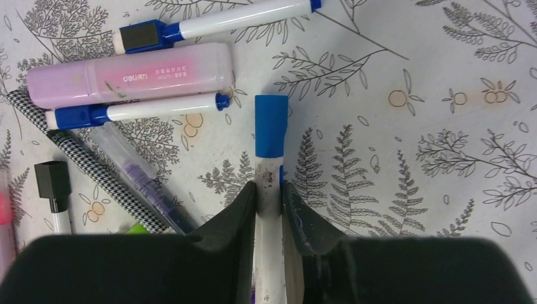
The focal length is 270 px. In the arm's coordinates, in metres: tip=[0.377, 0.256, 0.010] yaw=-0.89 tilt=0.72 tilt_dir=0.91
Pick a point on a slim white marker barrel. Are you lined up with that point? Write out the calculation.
Slim white marker barrel: pixel (268, 183)
Going straight down, the gripper lands at: (269, 188)
Gap right in the image ≈ 0.002 m
Gap up in the image ≈ 0.006 m
Image right, in the arm's axes = (cos(yaw), sin(yaw)) = (cos(-0.89), sin(-0.89)) = (0.629, -0.777)
Image up, in the arm's axes = (-sin(yaw), cos(yaw)) = (0.777, 0.629)
Move = gap right * image right + gap up * image up = 0.002 * (0.629, -0.777) + 0.006 * (0.777, 0.629) = (0.006, 0.002) m
New position = tip + move = (0.377, 0.256) + (0.006, 0.002) = (0.383, 0.258) m
Distance to move = sqrt(0.006^2 + 0.002^2) = 0.006 m
Lined up (within 0.02 m)? 0.006 < 0.02, so yes
